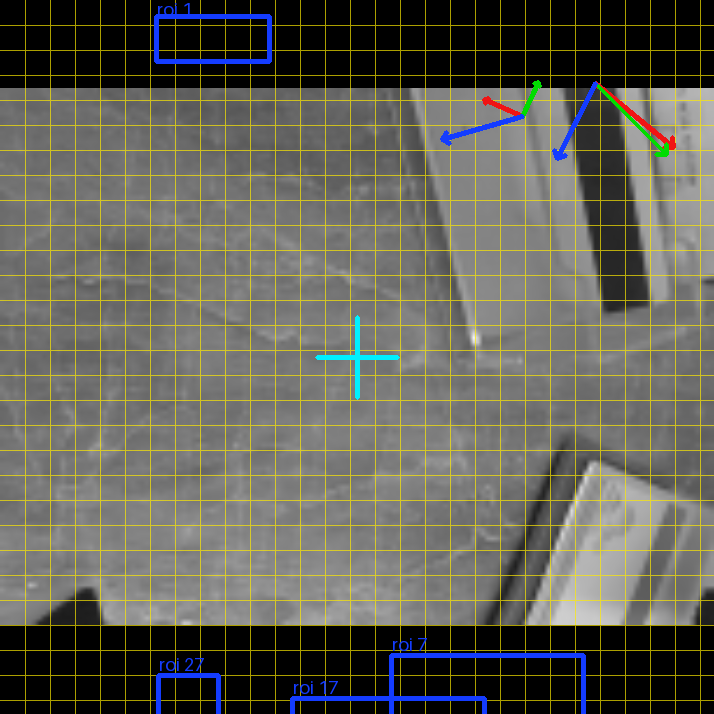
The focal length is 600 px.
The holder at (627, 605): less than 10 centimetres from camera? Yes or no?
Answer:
No.
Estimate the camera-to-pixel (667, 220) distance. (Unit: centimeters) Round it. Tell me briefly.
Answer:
From the viewpoint of this photo, pixel (667, 220) is 17 centimetres away.
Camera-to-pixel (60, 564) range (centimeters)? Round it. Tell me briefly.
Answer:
Relative to the camera, pixel (60, 564) sits at a depth of 16 centimetres.
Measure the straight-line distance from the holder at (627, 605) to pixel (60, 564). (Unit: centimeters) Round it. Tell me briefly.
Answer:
The distance separating the holder at (627, 605) and pixel (60, 564) is roughly 20 centimetres.
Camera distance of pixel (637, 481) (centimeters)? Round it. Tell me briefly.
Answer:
Pixel (637, 481) is at a depth of 22 centimetres.
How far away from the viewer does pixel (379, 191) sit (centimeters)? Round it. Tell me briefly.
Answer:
Looking through the camera, pixel (379, 191) is about 18 centimetres away.
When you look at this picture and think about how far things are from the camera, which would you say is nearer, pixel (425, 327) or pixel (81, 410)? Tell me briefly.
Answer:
Measured from the camera, the closer of pixel (425, 327) and pixel (81, 410) is pixel (81, 410).
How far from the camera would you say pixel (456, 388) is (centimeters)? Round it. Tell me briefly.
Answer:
Pixel (456, 388) has a depth from the camera of 20 centimetres.
